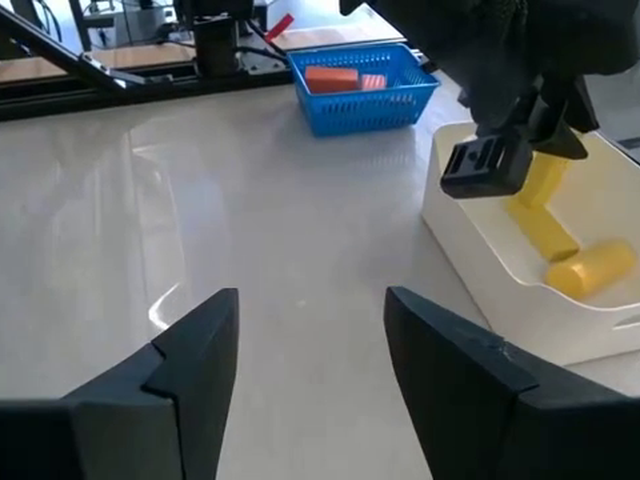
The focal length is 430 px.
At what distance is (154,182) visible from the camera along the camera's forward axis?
0.421 meters

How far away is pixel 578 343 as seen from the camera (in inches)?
11.14

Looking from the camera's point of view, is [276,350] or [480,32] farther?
[276,350]

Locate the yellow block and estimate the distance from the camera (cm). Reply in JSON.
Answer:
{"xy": [546, 187], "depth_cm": 38.4}

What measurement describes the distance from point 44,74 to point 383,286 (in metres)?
0.524

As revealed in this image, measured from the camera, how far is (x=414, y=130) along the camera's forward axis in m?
0.514

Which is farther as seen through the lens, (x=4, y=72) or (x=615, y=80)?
(x=615, y=80)

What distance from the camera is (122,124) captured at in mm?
493

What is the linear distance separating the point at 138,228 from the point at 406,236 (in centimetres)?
23.8

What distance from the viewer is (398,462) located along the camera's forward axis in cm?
26.1

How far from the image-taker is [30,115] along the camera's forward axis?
0.491m

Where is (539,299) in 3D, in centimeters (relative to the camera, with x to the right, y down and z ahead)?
(12.9, 3.5, 26.9)

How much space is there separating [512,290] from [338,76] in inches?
12.59

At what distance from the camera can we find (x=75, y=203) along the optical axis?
15.50 inches

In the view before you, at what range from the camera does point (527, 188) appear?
0.400 metres

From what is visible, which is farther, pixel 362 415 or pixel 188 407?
pixel 362 415

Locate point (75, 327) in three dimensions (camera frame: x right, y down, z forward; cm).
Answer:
(-17.9, 6.4, 30.2)

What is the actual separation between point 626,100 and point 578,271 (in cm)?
252.0
